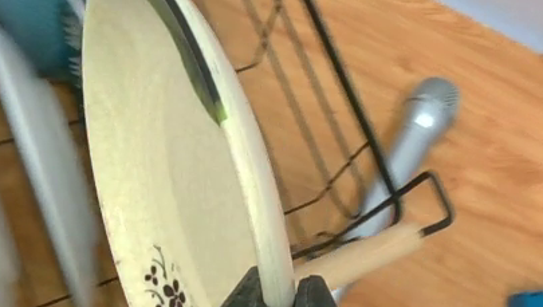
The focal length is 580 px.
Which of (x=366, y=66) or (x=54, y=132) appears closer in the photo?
(x=54, y=132)

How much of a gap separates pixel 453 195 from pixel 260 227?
1.499ft

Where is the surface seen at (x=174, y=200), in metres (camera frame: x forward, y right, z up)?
(0.203, -0.033, -0.017)

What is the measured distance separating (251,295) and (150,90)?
0.316 ft

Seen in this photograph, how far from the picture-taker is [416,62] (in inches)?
22.96

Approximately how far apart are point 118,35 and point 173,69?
0.098 ft

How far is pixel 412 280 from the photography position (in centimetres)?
50.0

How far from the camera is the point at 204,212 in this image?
0.613 feet

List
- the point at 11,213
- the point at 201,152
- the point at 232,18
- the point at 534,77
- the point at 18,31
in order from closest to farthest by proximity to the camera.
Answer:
1. the point at 201,152
2. the point at 18,31
3. the point at 11,213
4. the point at 232,18
5. the point at 534,77

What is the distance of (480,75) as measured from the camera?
591 millimetres

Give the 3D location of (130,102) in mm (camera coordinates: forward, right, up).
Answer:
(206, -48, 17)

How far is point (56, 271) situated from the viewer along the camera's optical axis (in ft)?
1.50

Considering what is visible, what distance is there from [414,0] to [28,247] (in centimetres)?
44.0

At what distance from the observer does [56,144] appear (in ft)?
1.06

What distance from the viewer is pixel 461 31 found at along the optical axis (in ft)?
1.99

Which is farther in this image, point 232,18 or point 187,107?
point 232,18

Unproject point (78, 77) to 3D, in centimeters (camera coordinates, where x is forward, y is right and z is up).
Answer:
(47.6, -15.2, 5.9)

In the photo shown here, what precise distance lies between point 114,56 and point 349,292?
1.136ft

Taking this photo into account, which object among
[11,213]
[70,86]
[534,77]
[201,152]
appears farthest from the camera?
[534,77]

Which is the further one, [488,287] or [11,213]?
[488,287]

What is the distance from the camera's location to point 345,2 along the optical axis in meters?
0.59

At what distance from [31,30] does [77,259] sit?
0.19 meters

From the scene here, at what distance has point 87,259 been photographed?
1.068ft
